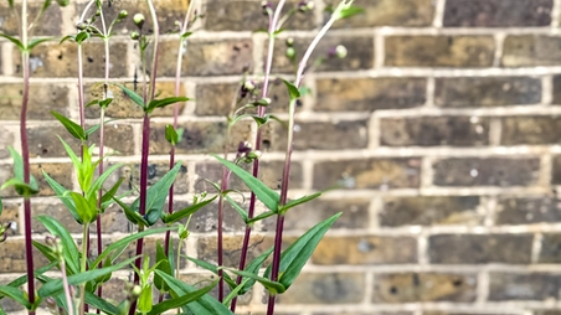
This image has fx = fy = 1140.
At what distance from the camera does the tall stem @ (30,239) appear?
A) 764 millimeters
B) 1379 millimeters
B) 1379 millimeters
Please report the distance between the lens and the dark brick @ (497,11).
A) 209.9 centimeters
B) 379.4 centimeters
A) 209.9 centimeters
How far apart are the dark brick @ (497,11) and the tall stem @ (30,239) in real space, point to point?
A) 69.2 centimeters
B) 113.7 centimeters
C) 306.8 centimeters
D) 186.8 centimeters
B) 113.7 centimeters
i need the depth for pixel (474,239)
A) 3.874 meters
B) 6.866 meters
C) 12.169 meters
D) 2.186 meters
D) 2.186 meters
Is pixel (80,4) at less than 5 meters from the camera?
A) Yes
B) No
A) Yes
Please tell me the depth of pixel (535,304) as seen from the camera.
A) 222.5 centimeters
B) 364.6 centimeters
A) 222.5 centimeters
